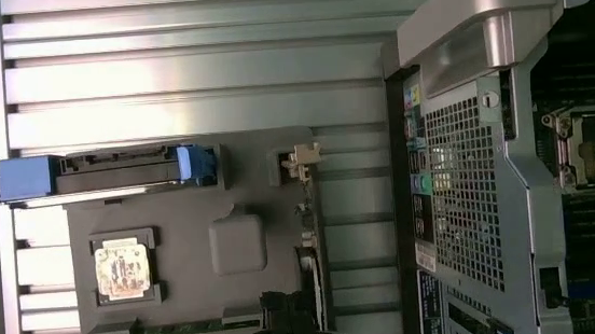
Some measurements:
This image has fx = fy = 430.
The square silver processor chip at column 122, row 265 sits 34.7 cm from the camera.
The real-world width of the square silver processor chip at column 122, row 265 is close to 4.3 cm.
